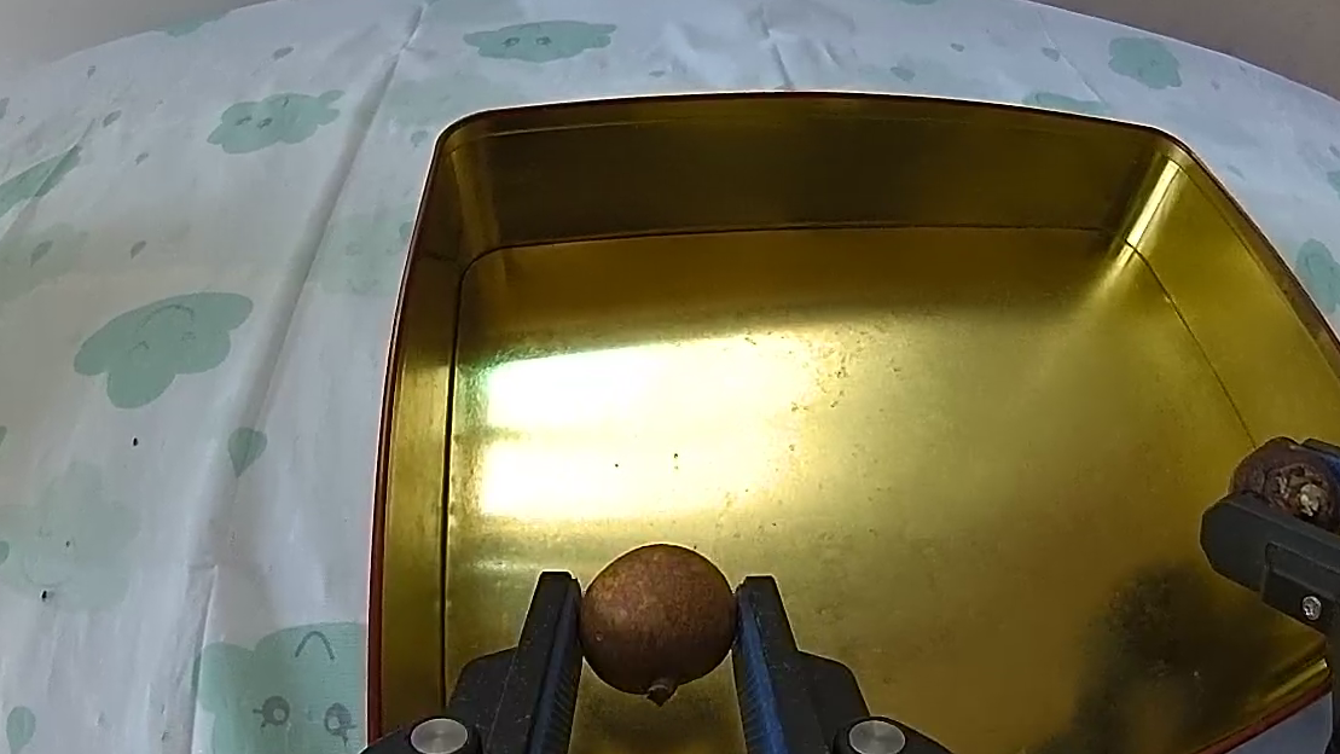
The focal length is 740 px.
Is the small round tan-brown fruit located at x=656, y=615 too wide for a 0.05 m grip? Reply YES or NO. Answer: NO
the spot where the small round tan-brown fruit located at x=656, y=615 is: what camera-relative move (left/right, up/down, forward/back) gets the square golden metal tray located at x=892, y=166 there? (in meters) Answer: 0.071 m to the left / 0.102 m down / 0.100 m back
